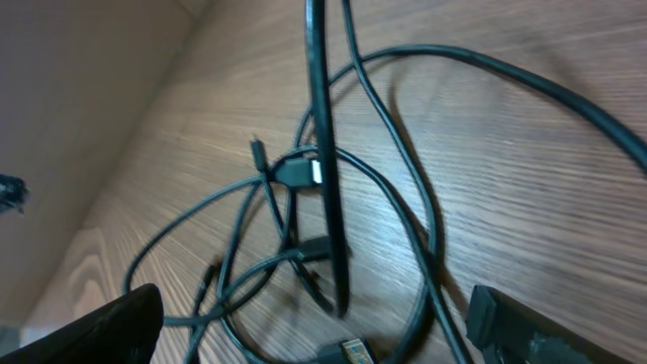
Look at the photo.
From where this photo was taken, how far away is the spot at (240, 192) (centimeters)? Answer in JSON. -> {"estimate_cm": 29.0}
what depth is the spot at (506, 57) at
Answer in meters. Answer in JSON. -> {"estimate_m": 0.173}
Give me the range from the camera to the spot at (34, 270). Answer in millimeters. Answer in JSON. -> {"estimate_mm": 588}
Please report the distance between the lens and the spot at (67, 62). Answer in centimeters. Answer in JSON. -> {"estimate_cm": 55.7}
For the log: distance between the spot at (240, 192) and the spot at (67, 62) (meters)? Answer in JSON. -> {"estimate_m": 0.500}
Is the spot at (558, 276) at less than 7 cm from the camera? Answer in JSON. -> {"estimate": false}
